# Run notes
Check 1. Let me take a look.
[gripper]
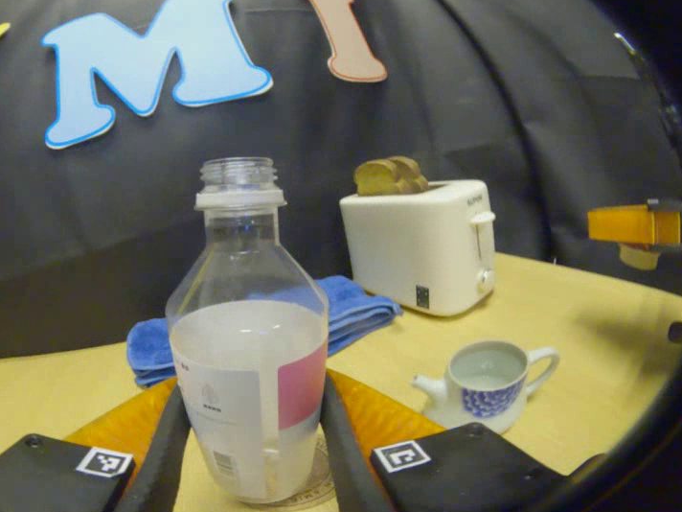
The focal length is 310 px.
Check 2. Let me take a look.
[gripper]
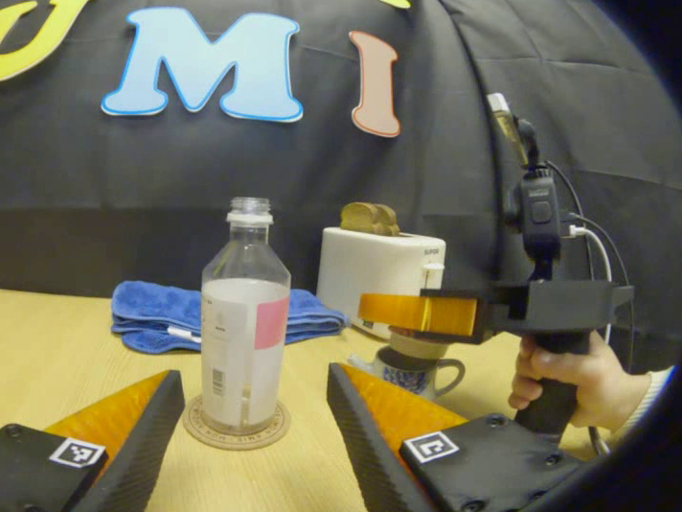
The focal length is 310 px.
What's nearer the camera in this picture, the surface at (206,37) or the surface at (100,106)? surface at (100,106)
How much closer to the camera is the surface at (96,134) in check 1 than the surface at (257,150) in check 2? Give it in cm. 15.6
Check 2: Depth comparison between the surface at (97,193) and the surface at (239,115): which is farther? surface at (239,115)
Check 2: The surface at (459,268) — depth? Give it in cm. 64.8
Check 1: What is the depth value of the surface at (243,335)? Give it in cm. 8.1
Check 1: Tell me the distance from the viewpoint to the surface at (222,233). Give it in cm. 9.0
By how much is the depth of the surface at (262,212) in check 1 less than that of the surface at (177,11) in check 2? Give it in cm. 23.3
